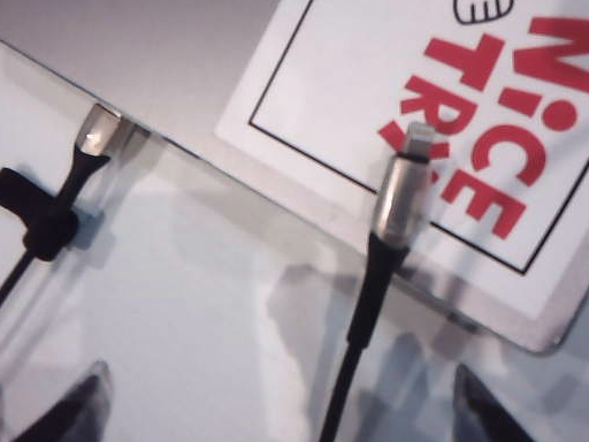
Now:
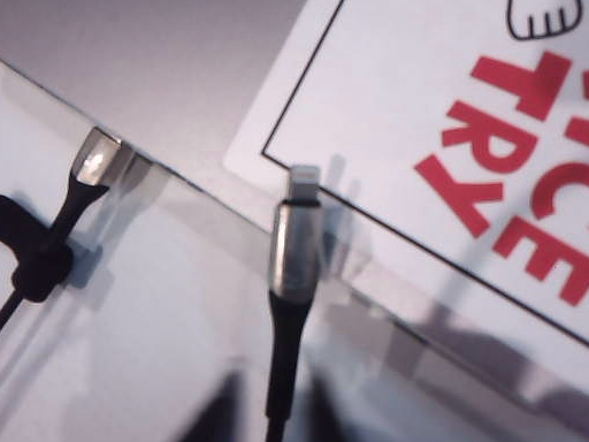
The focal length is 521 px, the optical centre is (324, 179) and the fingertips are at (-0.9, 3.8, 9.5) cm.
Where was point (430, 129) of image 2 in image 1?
[391, 99]
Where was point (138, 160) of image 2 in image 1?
[136, 133]
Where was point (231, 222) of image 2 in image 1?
[223, 185]
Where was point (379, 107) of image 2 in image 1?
[348, 82]
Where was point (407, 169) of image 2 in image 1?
[372, 134]
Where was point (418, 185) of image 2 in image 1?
[381, 147]
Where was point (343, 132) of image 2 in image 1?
[318, 104]
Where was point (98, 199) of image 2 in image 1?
[100, 169]
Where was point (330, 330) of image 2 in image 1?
[307, 272]
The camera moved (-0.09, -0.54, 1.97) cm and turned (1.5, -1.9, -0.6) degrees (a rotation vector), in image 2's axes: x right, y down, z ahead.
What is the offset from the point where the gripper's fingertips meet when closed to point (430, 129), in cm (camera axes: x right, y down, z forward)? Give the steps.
In image 1: (391, 99)
Lens distortion: small
With the camera's turn undone = (391, 99) rotated by (-1.5, 1.9, 0.6) degrees = (409, 113)
Parallax in x = 409 - 430 = -21 px
Pixels from centre = 409 - 324 = 85 px
Depth = (focal length × move right - pixels from centre × move ahead) / parallax = (521 × (-0.09) - 85 × 1.97) / (-21) = (-46.89 - 167.45) / (-21) = -214.34 / (-21) = 10.2 cm
Right of the camera = (x - centre x) × depth / focal length = (430 - 324) × 10.2 / 521 = 2.1 cm
Down from the camera = (y - centre y) × depth / focal length = (129 - 179) × 10.2 / 521 = -1.0 cm
From the fingertips = (right, down, depth) - fingertips = (2.1, -1.0, 10.2) - (-0.9, 3.8, 9.5) = (3.0, -4.8, 0.7) cm
Between the fingers? no
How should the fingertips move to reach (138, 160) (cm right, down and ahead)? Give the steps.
In image 1: (136, 133)
Lens distortion: small
With the camera's turn undone = (136, 133) rotated by (-1.5, 1.9, 0.6) degrees = (156, 145)
Parallax in x = 156 - 138 = 18 px
Pixels from centre = 156 - 324 = -168 px
Depth = (focal length × move right - pixels from centre × move ahead) / parallax = (521 × (-0.09) - (-168) × 1.97) / 18 = (-46.89 - (-330.96)) / 18 = 284.07 / 18 = 15.8 cm
Right of the camera = (x - centre x) × depth / focal length = (138 - 324) × 15.8 / 521 = -5.6 cm
Down from the camera = (y - centre y) × depth / focal length = (160 - 179) × 15.8 / 521 = -0.6 cm
From the fingertips = (right, down, depth) - fingertips = (-5.6, -0.6, 15.8) - (-0.9, 3.8, 9.5) = (-4.7, -4.4, 6.3) cm
Between the fingers? no
